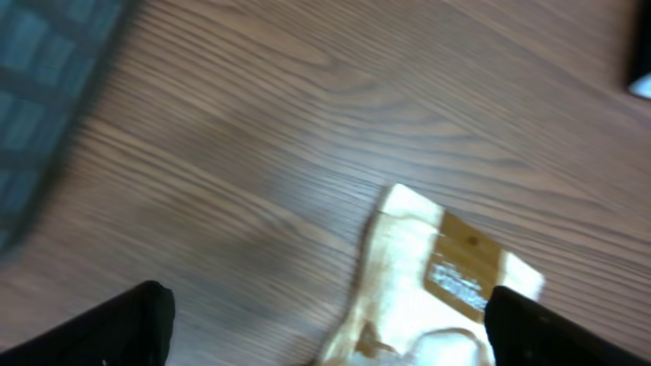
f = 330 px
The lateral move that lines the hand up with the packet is 8cm to the right.
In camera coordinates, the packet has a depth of 23cm.
